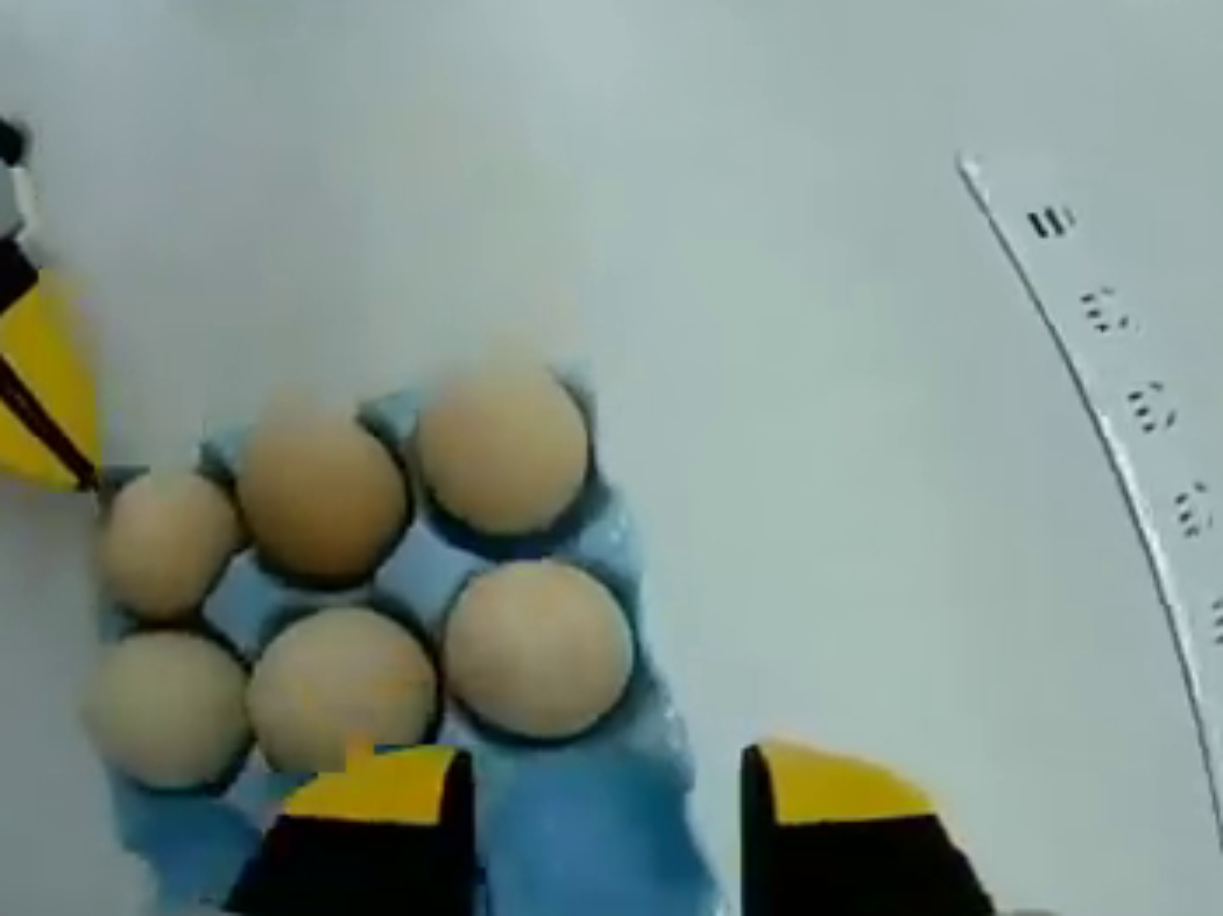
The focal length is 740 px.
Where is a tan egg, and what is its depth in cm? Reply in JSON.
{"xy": [539, 634], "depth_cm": 14.5}
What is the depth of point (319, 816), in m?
0.079
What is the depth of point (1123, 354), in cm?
23.2
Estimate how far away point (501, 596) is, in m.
0.149
